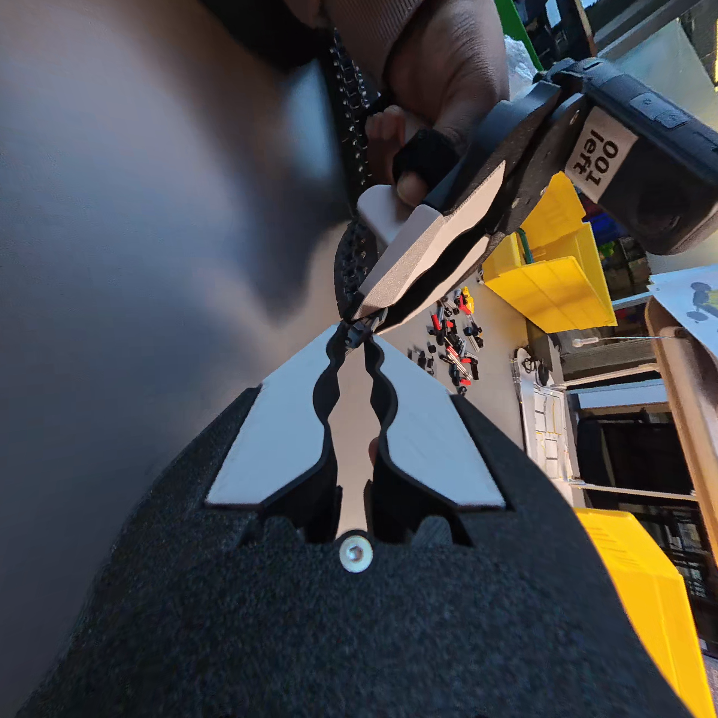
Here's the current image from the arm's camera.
In camera coordinates, point x=702, y=173 has a depth of 12.6 cm.
In camera coordinates, point x=38, y=185 has a depth of 11.3 cm.
In camera coordinates, point x=693, y=51 has a depth of 358.8 cm.
In camera coordinates, point x=35, y=539 has a depth of 9.5 cm.
In camera coordinates, point x=435, y=329 has a depth of 29.2 cm.
In camera coordinates, point x=628, y=157 has a depth of 14.7 cm.
The z-distance from the camera to point x=275, y=232 is 18.6 cm.
